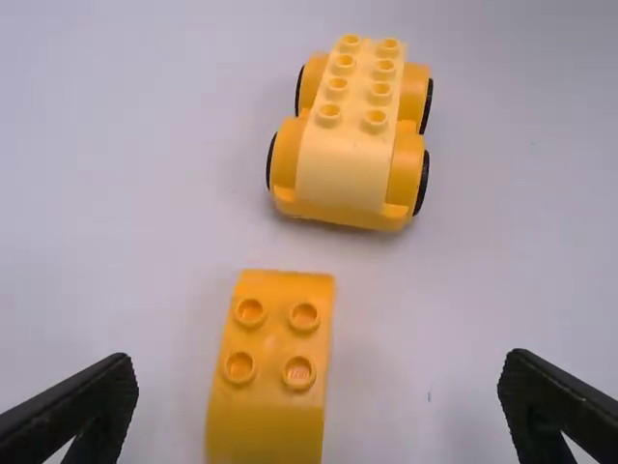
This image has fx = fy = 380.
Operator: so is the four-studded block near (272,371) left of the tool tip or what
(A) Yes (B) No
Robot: A
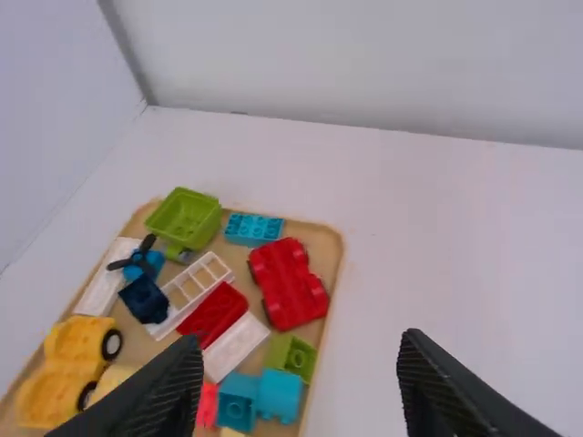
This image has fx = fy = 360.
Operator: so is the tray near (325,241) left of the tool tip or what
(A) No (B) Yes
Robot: A
